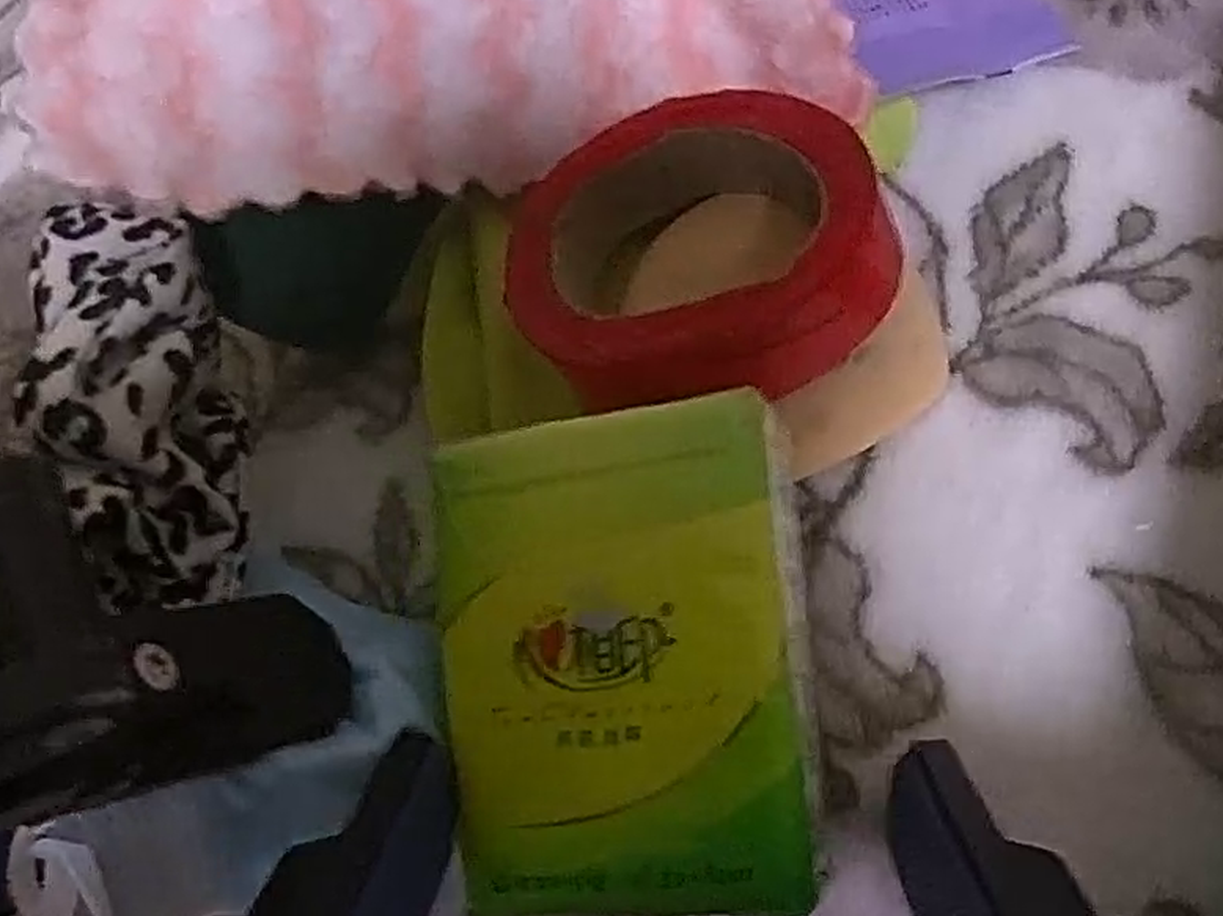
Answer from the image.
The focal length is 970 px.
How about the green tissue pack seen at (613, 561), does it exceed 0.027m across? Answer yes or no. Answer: yes
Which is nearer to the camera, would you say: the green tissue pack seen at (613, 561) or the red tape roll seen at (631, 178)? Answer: green tissue pack
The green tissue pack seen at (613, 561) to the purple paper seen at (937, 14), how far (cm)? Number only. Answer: 11.5
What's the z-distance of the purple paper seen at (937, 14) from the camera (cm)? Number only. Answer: 15.2
